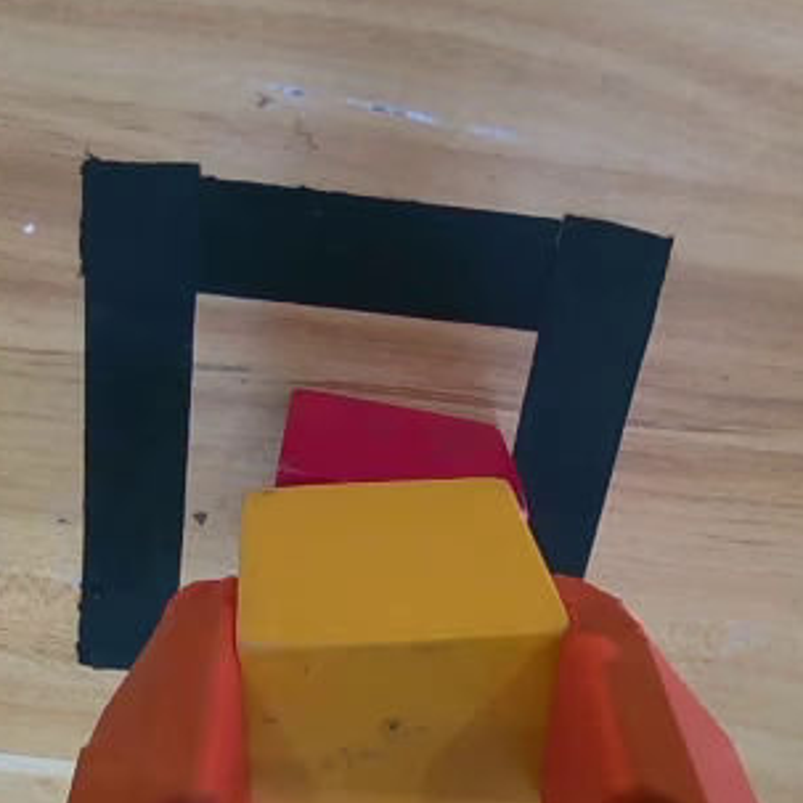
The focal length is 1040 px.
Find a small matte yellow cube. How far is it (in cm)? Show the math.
Position in the image: (404, 621)
Opposite edges: (243, 680), (553, 670)
Size in the image = √((553 − 243)² + (680 − 670)²) = 310 px
True size ≈ 3.8 cm
Distance = focal length × true size ÷ size in the image = 1040 × 3.8 ÷ 310 = 12.7 cm
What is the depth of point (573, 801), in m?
0.119
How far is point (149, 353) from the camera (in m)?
0.191
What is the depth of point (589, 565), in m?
0.209
